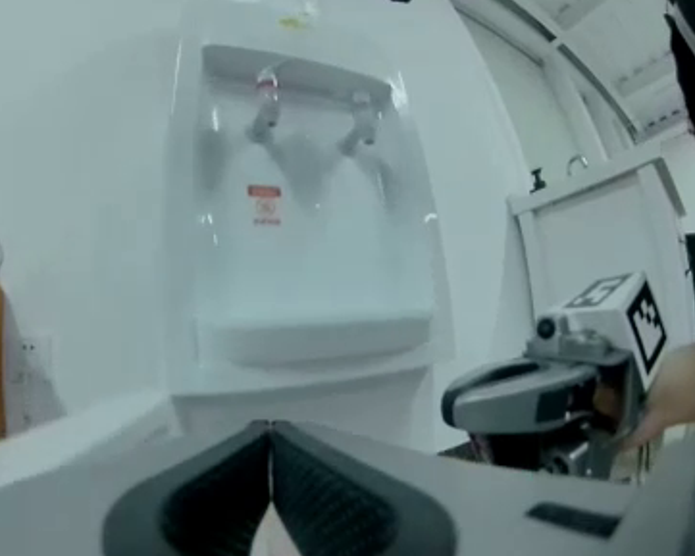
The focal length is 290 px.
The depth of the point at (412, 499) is 5.6 cm.
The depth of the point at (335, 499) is 6.6 cm.
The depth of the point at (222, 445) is 7.4 cm.
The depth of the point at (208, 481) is 5.9 cm.
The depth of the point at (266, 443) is 9.1 cm.
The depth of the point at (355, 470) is 6.7 cm.
